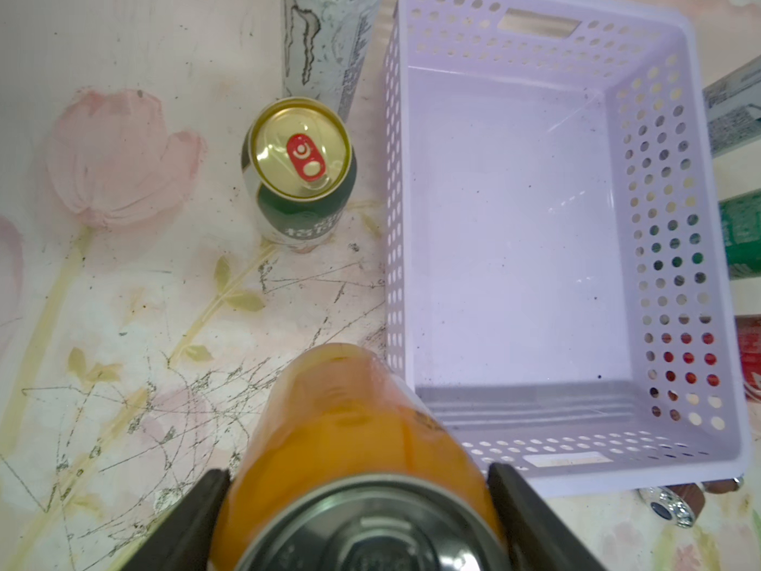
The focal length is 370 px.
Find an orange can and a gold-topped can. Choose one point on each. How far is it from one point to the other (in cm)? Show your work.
Orange can: at (359, 521), depth ~ 6.4 cm
Gold-topped can: at (297, 151), depth ~ 19.4 cm
Offset in the image plane ~ 10.8 cm
Depth offset = 19.4 - 6.4 = 13.0 cm
Total distance = sqrt(offset in the image plane**2 + depth offset**2) = sqrt(10.8**2 + 13.0**2) = 16.9 cm
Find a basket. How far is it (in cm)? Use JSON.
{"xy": [562, 342], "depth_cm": 33.3}
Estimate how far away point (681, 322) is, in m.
0.302
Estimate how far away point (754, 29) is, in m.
0.440
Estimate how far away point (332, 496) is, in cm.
6.4
